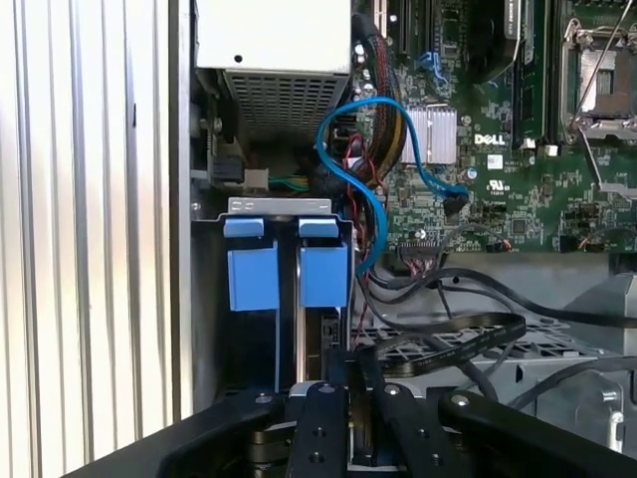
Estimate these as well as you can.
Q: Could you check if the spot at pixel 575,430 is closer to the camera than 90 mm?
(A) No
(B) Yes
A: A
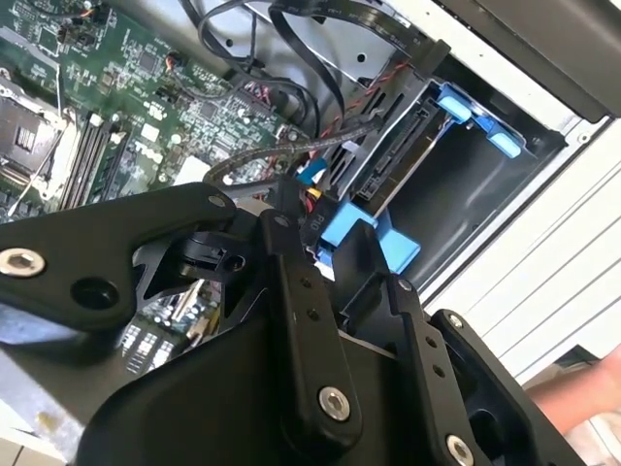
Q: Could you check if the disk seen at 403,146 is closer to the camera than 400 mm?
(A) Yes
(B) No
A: A
